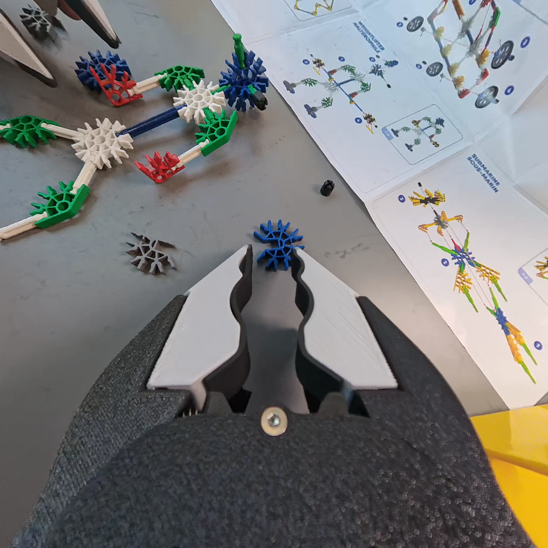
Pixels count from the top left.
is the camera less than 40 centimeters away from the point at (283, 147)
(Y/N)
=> Y
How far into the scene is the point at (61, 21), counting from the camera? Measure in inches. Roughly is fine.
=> About 8 inches
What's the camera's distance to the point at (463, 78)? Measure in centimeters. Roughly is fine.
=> About 23 centimeters
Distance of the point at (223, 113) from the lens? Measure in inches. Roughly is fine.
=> About 6 inches
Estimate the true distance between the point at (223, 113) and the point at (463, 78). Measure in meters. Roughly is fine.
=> About 0.24 meters
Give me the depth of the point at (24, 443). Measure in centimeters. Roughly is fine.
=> About 12 centimeters
